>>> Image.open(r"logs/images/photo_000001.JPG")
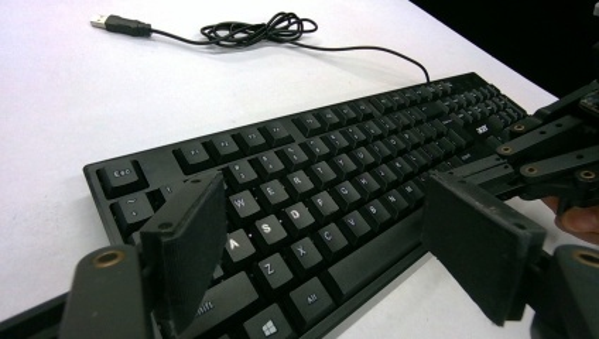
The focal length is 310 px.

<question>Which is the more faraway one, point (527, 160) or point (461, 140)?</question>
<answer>Point (461, 140).</answer>
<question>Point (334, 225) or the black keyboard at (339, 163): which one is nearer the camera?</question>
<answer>Point (334, 225).</answer>
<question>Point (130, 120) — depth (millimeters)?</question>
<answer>Approx. 201 millimeters.</answer>
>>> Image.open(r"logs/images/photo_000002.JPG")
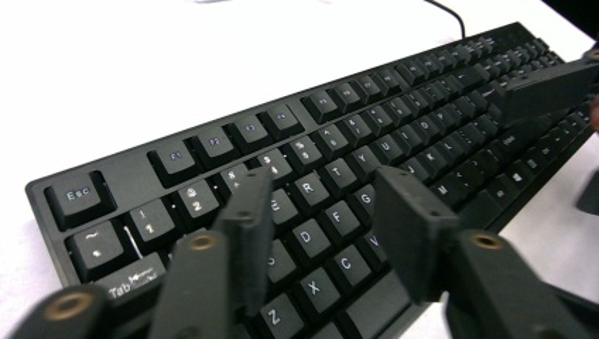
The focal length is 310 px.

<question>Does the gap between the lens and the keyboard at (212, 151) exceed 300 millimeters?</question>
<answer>No.</answer>
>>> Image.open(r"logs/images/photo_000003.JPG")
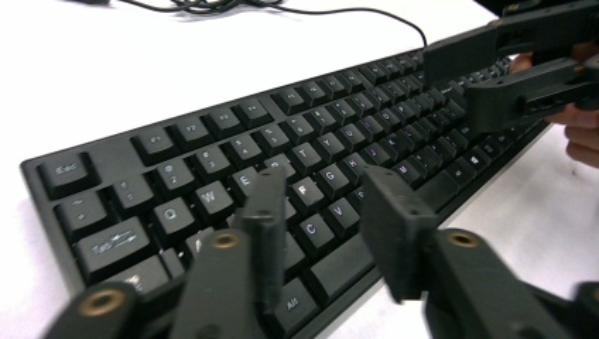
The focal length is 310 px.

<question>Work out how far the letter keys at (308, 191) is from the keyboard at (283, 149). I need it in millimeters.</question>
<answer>Approx. 30 millimeters.</answer>
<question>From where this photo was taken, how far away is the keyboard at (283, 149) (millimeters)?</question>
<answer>Approx. 170 millimeters.</answer>
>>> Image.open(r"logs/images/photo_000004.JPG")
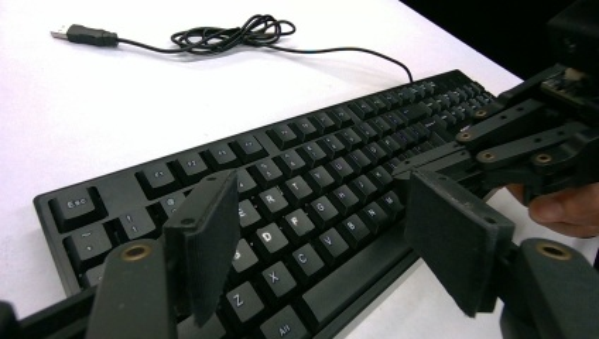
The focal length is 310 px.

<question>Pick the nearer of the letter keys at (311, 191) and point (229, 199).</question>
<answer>Point (229, 199).</answer>
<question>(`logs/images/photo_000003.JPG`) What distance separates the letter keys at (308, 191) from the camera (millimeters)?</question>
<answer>Approx. 157 millimeters.</answer>
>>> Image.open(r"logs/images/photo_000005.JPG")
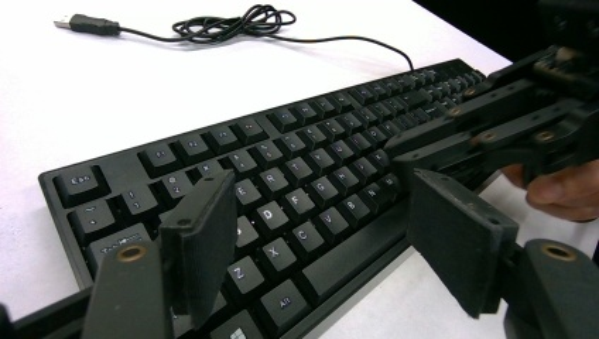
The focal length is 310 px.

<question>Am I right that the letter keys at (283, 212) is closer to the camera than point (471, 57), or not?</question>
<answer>Yes.</answer>
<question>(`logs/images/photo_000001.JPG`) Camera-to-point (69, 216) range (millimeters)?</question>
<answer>Approx. 151 millimeters.</answer>
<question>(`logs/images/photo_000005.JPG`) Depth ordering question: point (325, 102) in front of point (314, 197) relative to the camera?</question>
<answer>No.</answer>
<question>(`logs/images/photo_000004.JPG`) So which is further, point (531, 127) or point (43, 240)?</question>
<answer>Point (531, 127).</answer>
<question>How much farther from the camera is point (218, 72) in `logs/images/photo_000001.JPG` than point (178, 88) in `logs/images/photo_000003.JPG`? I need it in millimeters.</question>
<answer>60 millimeters.</answer>
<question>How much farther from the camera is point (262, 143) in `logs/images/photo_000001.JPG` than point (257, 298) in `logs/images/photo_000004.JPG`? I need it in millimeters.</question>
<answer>53 millimeters.</answer>
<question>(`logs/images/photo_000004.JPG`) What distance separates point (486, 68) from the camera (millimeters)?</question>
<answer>Approx. 465 millimeters.</answer>
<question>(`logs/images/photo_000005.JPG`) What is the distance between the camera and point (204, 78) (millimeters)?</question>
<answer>Approx. 252 millimeters.</answer>
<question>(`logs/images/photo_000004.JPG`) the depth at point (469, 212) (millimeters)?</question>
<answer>Approx. 73 millimeters.</answer>
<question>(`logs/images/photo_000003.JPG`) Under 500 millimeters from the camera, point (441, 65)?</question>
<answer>Yes.</answer>
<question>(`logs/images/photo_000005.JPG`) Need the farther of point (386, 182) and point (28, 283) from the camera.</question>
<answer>Point (386, 182).</answer>
